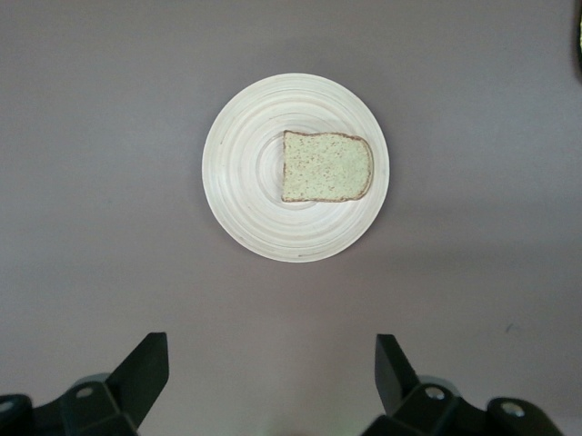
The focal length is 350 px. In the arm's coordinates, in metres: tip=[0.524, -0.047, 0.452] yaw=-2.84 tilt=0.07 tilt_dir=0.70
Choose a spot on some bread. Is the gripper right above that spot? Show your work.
Bread: pixel (328, 167)
Going straight down, the gripper lands at: (305, 227)
Offset right in the image ~ 0.040 m
Offset up in the image ~ 0.101 m
Image right, in the arm's axes = (cos(yaw), sin(yaw)) = (cos(-2.84), sin(-2.84)) = (-0.955, -0.297)
Image up, in the arm's axes = (-sin(yaw), cos(yaw)) = (0.297, -0.955)
Move = offset right * image right + offset up * image up = 0.040 * (-0.955, -0.297) + 0.101 * (0.297, -0.955) = (-0.008, -0.108) m
Goal = tip + move = (0.524, -0.047) + (-0.008, -0.108) = (0.516, -0.155) m
Distance to move = sqrt((-0.008)**2 + (-0.108)**2) = 0.108 m
Lined up (within 0.02 m)? 0.108 >= 0.02, so no
